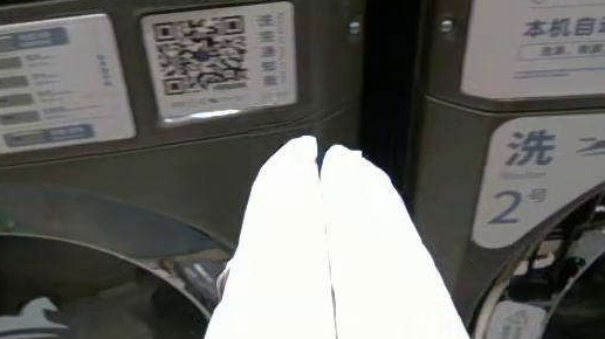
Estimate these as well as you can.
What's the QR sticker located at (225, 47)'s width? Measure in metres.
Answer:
0.101
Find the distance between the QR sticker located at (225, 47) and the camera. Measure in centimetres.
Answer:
53.2
